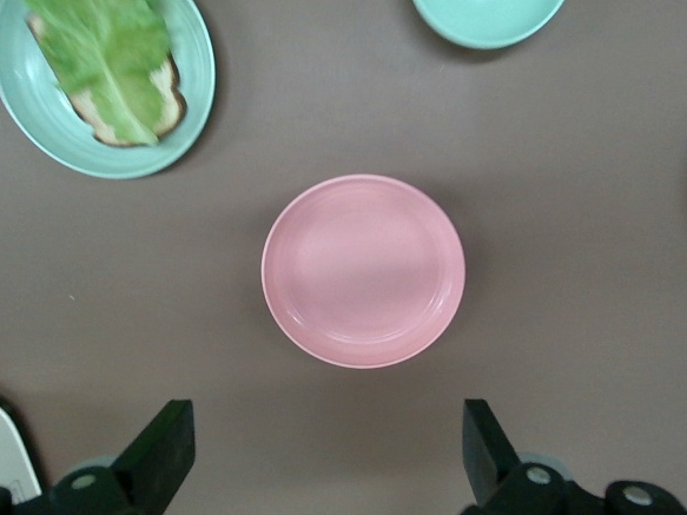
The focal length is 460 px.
Quick sanity check: is the green plate located at (x=39, y=107) closer than 100 cm to the end effector tips?
A) No
B) Yes
B
Say the depth of the pink plate located at (x=363, y=261).
A) 46 cm
B) 66 cm
A
How should I move, left or right, to get my gripper in line with the pink plate located at (x=363, y=261)?
A) left
B) right
B
